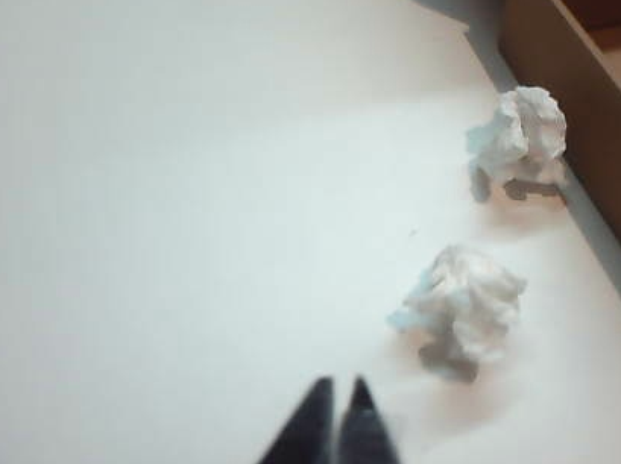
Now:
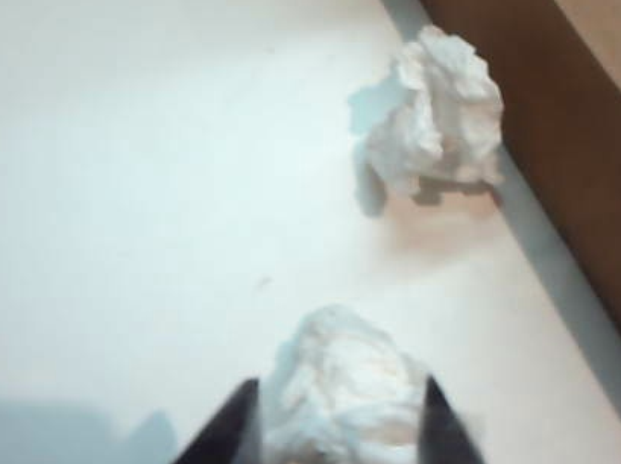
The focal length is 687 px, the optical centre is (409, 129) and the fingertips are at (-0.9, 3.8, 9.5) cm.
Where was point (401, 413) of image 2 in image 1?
[500, 282]
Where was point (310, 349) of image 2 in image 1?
[445, 258]
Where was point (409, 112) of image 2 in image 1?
[507, 131]
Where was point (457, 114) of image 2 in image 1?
[538, 130]
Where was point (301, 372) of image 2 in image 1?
[441, 267]
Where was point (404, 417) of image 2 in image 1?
[506, 285]
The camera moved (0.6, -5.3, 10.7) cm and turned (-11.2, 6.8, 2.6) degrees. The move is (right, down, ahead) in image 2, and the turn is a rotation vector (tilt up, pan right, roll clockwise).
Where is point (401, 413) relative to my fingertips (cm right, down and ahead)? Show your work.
Same point in image 1: (500, 282)
Lens distortion: small
With the camera's turn undone = (500, 282) rotated by (11.2, -6.8, -2.6) degrees = (420, 142)
Shift in y = 142 − 413 = -271 px
Pixels from centre = 142 − 129 = 13 px
Depth = (focal length × move down − pixels from centre × move ahead) / shift = (687 × (-5.3) − 13 × 10.7) / (-271) = (-3641.1 − 139.1) / (-271) = -3780.2 / (-271) = 13.9 cm
Right of the camera = (x − centre x) × depth / focal length = (401 − 409) × 13.9 / 687 = -0.2 cm
Down from the camera = (y − centre y) × depth / focal length = (413 − 129) × 13.9 / 687 = 5.7 cm
Offset = (right, down, depth) − fingertips = (-0.2, 5.7, 13.9) − (-0.9, 3.8, 9.5) = (0.7, 1.9, 4.4) cm
Between the fingers? no
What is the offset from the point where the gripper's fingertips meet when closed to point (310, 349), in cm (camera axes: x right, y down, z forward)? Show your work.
Same point in image 1: (445, 258)
Lens distortion: small
With the camera's turn undone = (445, 258) rotated by (11.2, -6.8, -2.6) degrees = (366, 122)
Shift in y = 122 − 349 = -227 px
Pixels from centre = 122 − 129 = -7 px
Depth = (focal length × move down − pixels from centre × move ahead) / shift = (687 × (-5.3) − (-7) × 10.7) / (-227) = (-3641.1 − (-74.9)) / (-227) = -3566.2 / (-227) = 15.7 cm
Right of the camera = (x − centre x) × depth / focal length = (310 − 409) × 15.7 / 687 = -2.3 cm
Down from the camera = (y − centre y) × depth / focal length = (349 − 129) × 15.7 / 687 = 5.0 cm
Offset = (right, down, depth) − fingertips = (-2.3, 5.0, 15.7) − (-0.9, 3.8, 9.5) = (-1.4, 1.2, 6.2) cm
Between the fingers? no
